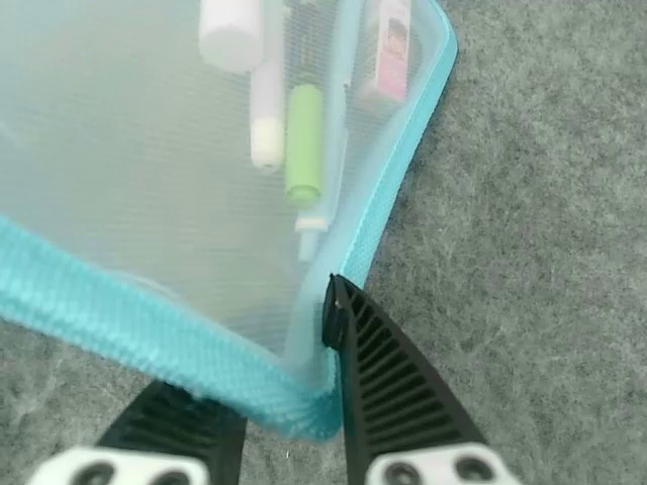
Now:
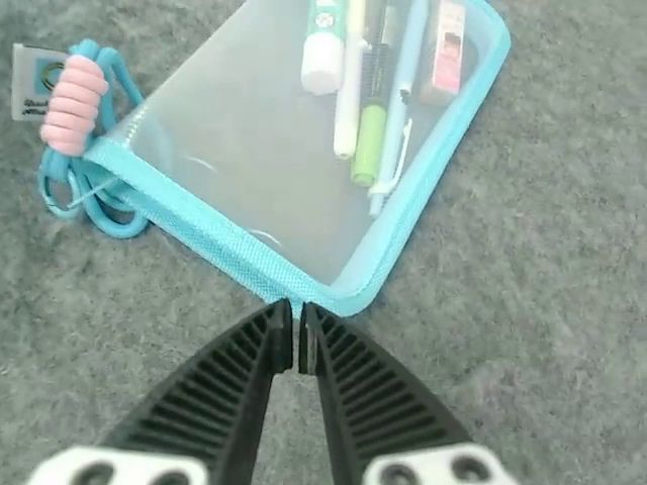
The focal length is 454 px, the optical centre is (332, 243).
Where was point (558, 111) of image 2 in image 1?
[604, 185]
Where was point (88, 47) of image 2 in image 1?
out of view
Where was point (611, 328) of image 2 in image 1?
[630, 466]
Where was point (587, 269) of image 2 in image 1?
[614, 396]
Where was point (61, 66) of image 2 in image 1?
out of view
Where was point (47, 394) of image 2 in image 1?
out of view
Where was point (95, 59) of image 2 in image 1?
out of view
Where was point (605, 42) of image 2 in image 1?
out of view
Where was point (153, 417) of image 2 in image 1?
on the gripper
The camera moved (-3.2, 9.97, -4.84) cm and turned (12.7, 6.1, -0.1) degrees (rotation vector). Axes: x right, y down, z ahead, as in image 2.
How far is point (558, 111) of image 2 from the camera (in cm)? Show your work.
Match in image 1: (604, 185)
Lens distortion: small
With the camera's turn undone = (604, 185) rotated by (-12.7, -6.1, 0.1) degrees = (541, 287)
Disparity in y = 287 - 111 = 176 px
Pixels from centre = 287 - 243 = 44 px
Depth = (focal length * move down - pixels from centre * move ahead) / disparity = (454 * 9.97 - 44 * (-4.84)) / 176 = (4526.38 - (-212.96)) / 176 = 4739.34 / 176 = 26.9 cm
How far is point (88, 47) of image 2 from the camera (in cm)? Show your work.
Match in image 1: out of view, so can't triangulate
Depth by eye: about 17.2 cm
